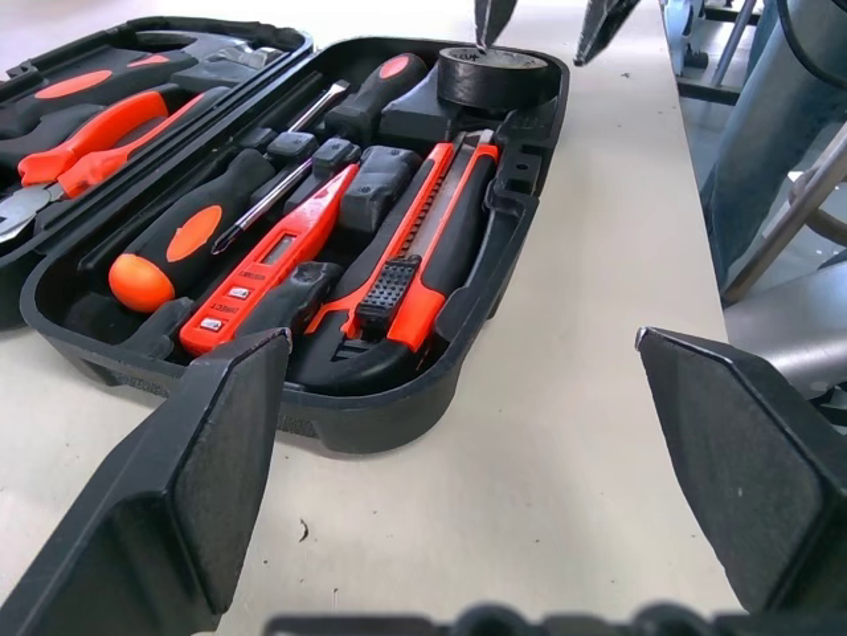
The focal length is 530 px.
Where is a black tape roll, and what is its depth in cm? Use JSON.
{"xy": [495, 80], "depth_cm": 23.6}
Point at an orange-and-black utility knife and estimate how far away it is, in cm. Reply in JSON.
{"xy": [363, 345], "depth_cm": 15.3}
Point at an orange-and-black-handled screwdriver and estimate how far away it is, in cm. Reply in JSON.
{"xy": [298, 237], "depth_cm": 18.4}
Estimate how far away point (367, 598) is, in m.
0.12
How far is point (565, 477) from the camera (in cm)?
13.7
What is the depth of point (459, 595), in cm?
11.8
